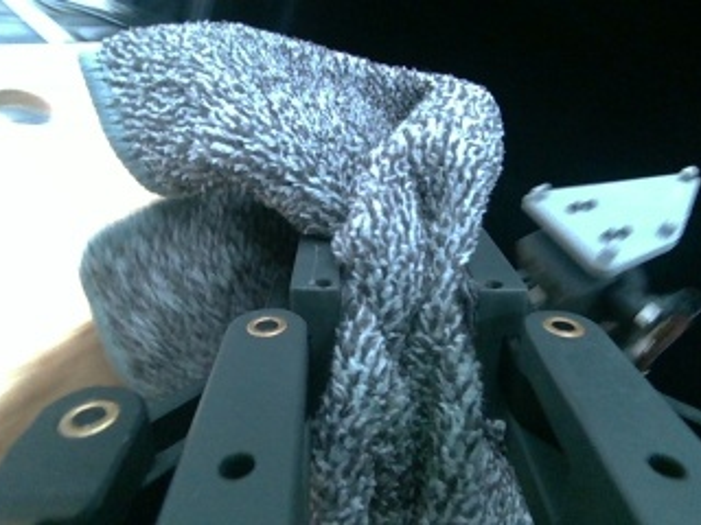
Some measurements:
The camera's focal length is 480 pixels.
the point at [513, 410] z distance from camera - 7.8 centimeters
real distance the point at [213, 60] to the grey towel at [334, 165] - 3.3 centimeters
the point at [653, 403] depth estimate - 5.7 centimeters
